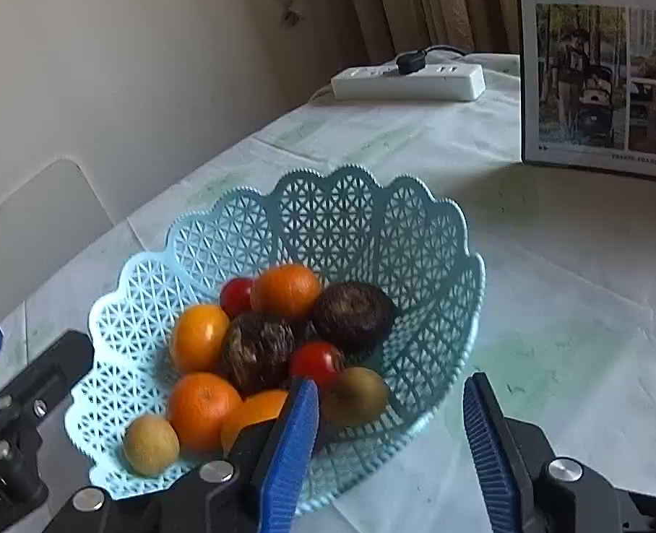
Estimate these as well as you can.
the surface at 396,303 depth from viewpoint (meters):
0.232
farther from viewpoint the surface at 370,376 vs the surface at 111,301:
surface at 111,301
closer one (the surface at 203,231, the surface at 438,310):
surface at 438,310
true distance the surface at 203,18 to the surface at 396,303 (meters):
0.689
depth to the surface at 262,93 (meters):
0.796
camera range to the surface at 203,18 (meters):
0.676
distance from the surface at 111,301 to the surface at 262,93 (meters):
0.649
